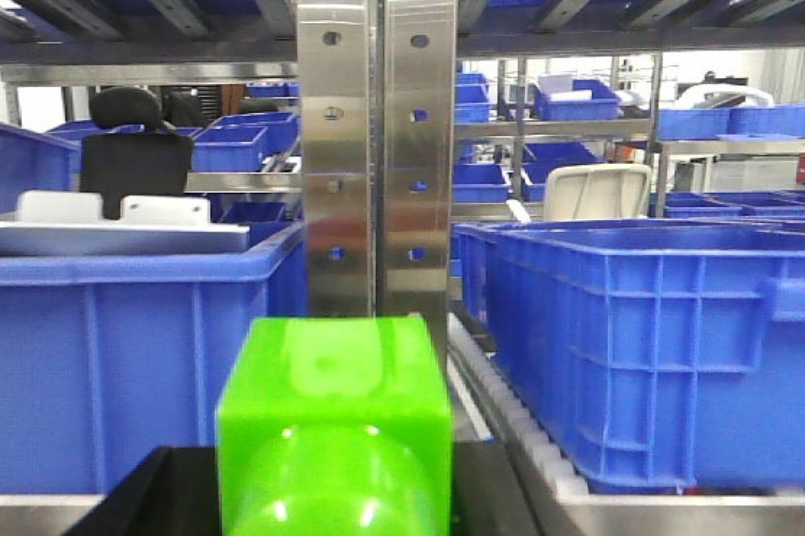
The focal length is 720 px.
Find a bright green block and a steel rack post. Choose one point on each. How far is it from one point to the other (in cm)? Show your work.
Bright green block: at (332, 467), depth ≈ 8.2 cm
Steel rack post: at (377, 147), depth ≈ 51.1 cm
Gap in the image plane ≈ 12.7 cm
Depth gap = 51.1 - 8.2 = 42.9 cm
Total distance = √(gap in the image plane² + depth gap²) = √(12.7² + 42.9²) = 44.7 cm
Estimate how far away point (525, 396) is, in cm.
68.9
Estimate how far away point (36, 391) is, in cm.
44.7
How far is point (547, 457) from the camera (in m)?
0.55
